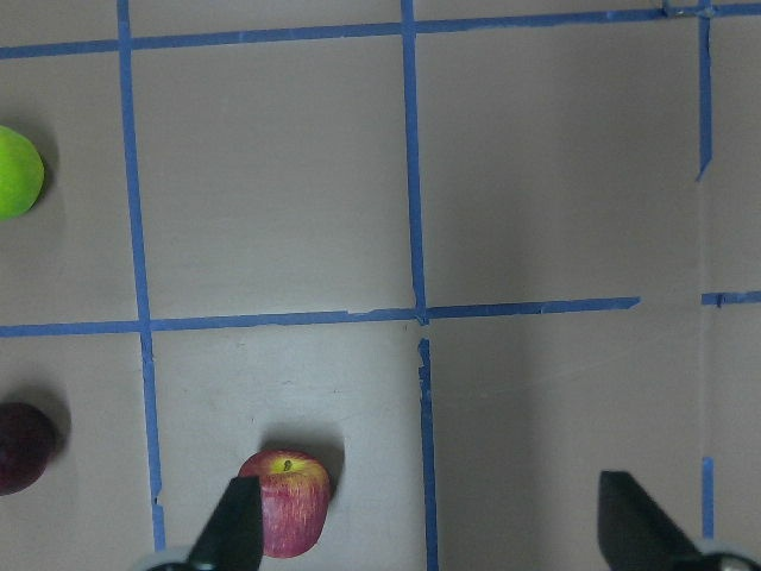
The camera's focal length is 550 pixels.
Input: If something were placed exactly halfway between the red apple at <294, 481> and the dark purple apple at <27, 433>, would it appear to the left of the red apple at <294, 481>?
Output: yes
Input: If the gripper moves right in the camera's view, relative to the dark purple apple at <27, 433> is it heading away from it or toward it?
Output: away from it
